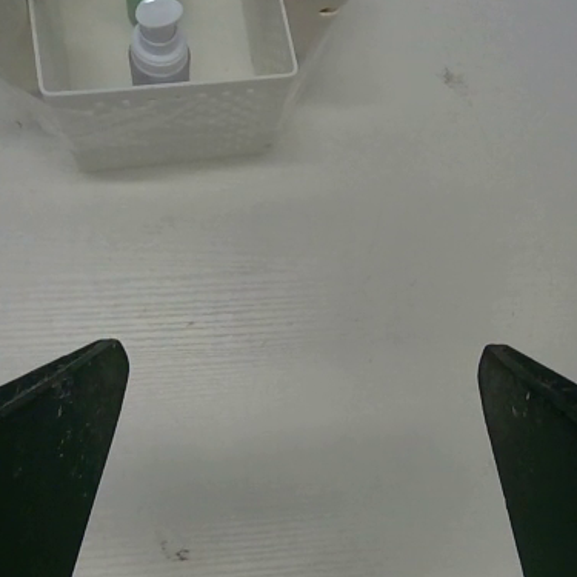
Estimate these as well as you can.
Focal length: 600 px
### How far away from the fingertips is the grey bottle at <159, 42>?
19.9 cm

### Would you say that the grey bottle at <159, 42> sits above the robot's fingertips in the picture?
yes

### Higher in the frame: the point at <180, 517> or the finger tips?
the finger tips

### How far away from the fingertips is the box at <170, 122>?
20.3 cm

